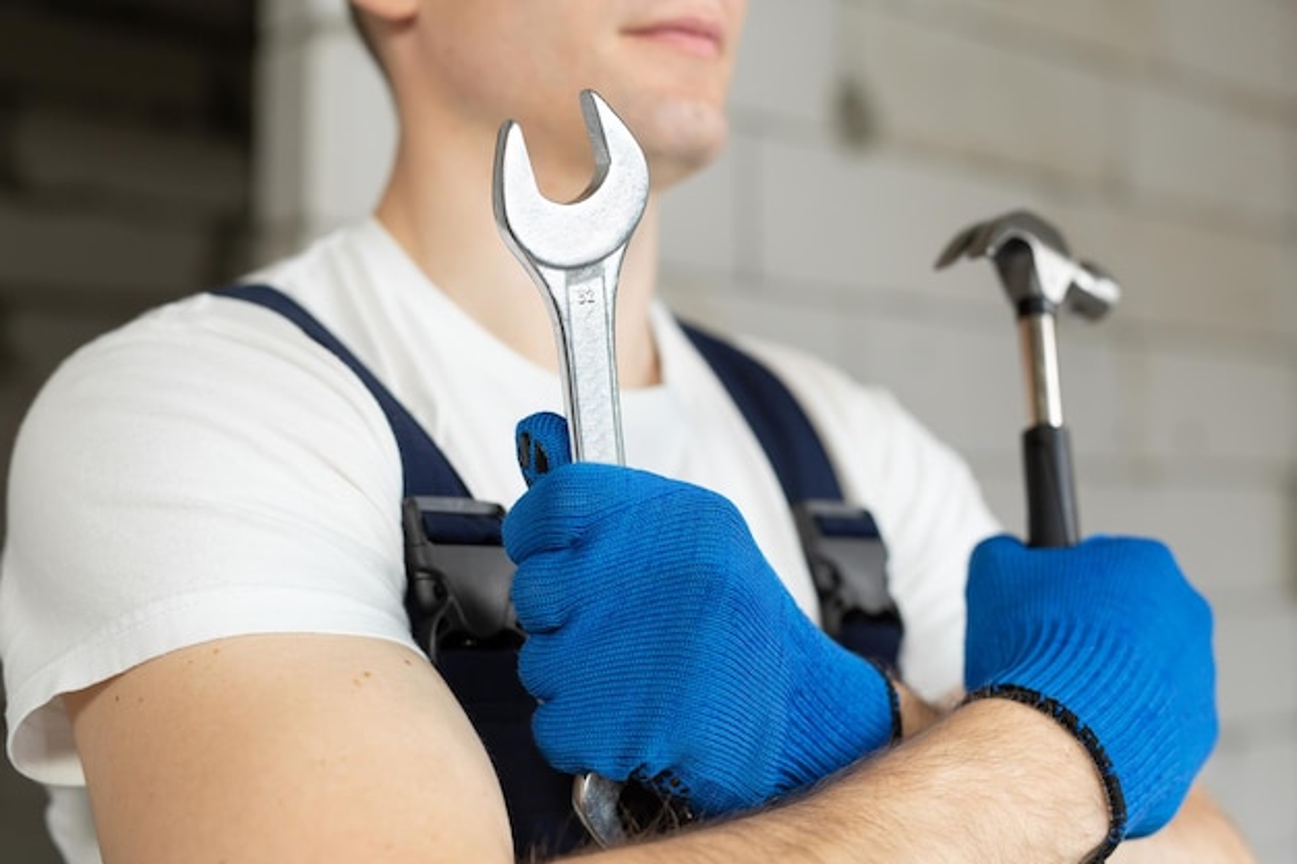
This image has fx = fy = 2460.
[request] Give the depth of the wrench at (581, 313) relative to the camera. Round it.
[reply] 38 inches
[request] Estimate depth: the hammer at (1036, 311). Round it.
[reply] 47 inches
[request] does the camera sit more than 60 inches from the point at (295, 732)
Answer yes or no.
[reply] no
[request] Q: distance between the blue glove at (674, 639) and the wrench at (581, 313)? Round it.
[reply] 5 inches
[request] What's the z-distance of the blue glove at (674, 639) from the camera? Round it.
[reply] 38 inches
